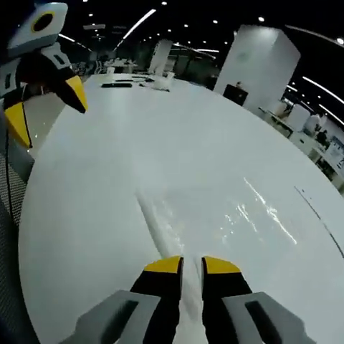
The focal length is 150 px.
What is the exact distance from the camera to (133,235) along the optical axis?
15.5cm

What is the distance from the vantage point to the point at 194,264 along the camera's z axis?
0.141 m

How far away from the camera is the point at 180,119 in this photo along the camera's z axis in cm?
44.8

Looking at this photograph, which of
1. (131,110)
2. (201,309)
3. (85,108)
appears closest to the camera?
(201,309)

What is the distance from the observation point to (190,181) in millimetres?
244

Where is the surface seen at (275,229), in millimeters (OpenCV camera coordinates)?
(174, 95, 199)

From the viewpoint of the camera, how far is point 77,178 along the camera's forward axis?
19.5 cm

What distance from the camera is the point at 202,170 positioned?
27.4 cm

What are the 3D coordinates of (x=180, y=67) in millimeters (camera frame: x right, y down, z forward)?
(196, -3853, 4610)

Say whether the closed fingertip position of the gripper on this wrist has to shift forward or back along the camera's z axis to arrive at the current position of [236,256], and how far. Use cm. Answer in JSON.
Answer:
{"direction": "forward", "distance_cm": 3.4}

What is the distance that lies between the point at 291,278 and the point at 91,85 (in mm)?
1095

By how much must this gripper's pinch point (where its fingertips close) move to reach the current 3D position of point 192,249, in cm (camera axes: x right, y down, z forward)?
(-0.5, 2.3, 3.5)

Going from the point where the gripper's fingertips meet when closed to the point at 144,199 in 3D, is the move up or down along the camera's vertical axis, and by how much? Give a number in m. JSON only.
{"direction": "up", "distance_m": 0.029}

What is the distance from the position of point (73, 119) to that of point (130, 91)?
395 millimetres

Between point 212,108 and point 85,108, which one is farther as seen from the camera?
point 212,108

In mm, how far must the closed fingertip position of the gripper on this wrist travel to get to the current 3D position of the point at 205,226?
65

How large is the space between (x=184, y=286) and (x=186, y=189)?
0.139 m

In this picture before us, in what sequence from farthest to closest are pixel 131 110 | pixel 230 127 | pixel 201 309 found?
pixel 230 127
pixel 131 110
pixel 201 309

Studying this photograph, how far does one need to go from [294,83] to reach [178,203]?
19.585 feet

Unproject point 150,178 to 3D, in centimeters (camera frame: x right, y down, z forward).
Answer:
(-3.4, 0.9, 23.0)

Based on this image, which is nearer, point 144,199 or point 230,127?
point 144,199

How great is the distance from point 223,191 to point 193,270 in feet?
0.481

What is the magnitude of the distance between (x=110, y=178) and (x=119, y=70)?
191.22 inches

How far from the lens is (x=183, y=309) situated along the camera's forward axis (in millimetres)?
100

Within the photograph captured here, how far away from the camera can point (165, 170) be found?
252 mm

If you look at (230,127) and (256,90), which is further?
(256,90)

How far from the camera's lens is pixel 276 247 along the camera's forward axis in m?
0.170
